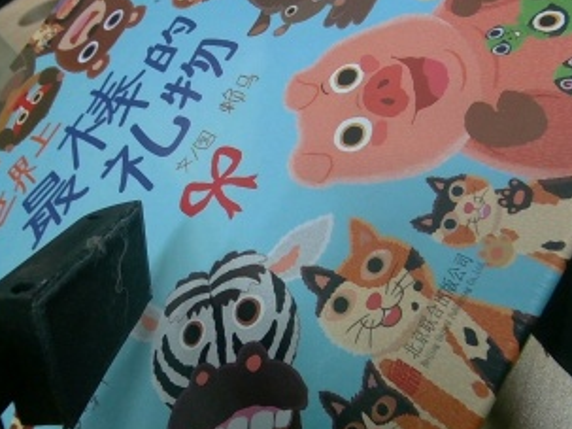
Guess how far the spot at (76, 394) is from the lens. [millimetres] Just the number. 70
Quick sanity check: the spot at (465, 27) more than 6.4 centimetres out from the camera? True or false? True
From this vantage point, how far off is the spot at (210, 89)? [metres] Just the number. 0.142
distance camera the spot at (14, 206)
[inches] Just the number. 6.4
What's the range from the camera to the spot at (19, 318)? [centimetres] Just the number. 6.1
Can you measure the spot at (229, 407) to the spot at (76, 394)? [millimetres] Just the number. 32
